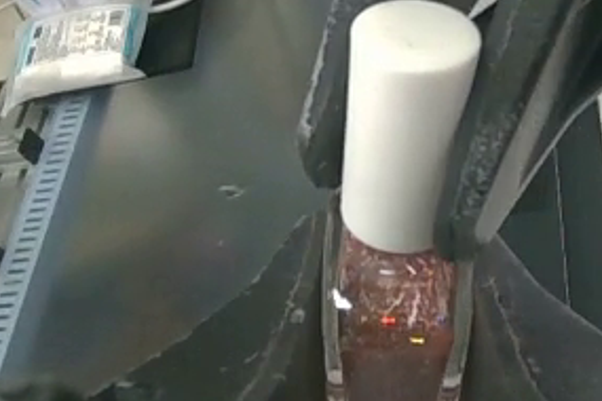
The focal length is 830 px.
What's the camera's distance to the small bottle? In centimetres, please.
10.6
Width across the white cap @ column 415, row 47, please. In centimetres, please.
1.3
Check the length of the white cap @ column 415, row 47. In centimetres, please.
3.1
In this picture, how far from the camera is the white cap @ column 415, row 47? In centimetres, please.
9.2
